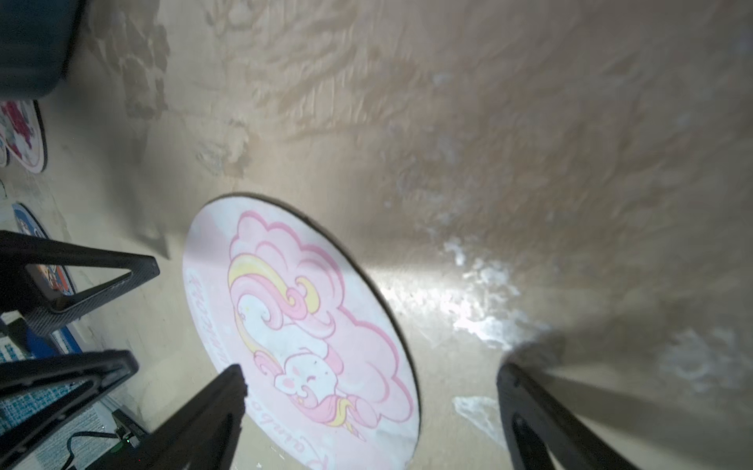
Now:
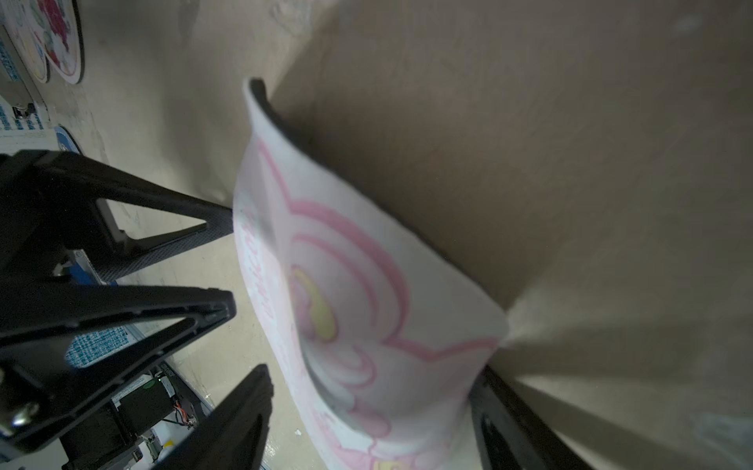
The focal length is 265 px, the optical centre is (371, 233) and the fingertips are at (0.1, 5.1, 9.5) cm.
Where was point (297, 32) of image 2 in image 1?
[215, 172]
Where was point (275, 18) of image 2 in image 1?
[200, 161]
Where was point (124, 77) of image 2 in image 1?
[88, 176]
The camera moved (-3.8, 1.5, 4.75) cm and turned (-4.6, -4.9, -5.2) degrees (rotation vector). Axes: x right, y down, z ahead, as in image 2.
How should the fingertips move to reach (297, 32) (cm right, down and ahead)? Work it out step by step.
In image 1: (215, 172)
Lens distortion: small
Corrected for the turn = (215, 172) rotated by (4.6, 4.9, 5.2) degrees = (248, 140)
Shift in y = 140 − 32 = 108 px
Pixels from centre = 140 − 233 = -93 px
Depth = (focal length × move down − pixels from centre × move ahead) / shift = (265 × 1.5 − (-93) × 4.75) / 108 = (397.5 − (-441.75)) / 108 = 839.25 / 108 = 7.8 cm
Right of the camera ≈ -2.2 cm
Down from the camera ≈ -5.5 cm
Offset = (right, down, depth) − fingertips = (-2.2, -5.5, 7.8) − (0.1, 5.1, 9.5) = (-2.3, -10.6, -1.7) cm
If I closed now, would that point be between the fingertips? no
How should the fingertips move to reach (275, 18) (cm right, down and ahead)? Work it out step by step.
In image 1: (200, 161)
Lens distortion: small
Corrected for the turn = (200, 161) rotated by (4.6, 4.9, 5.2) degrees = (234, 128)
Shift in y = 128 − 18 = 110 px
Pixels from centre = 128 − 233 = -105 px
Depth = (focal length × move down − pixels from centre × move ahead) / shift = (265 × 1.5 − (-105) × 4.75) / 110 = (397.5 − (-498.75)) / 110 = 896.25 / 110 = 8.1 cm
Right of the camera ≈ -3.0 cm
Down from the camera ≈ -6.2 cm
Offset = (right, down, depth) − fingertips = (-3.0, -6.2, 8.1) − (0.1, 5.1, 9.5) = (-3.1, -11.3, -1.4) cm
If I closed now, would that point be between the fingertips? no
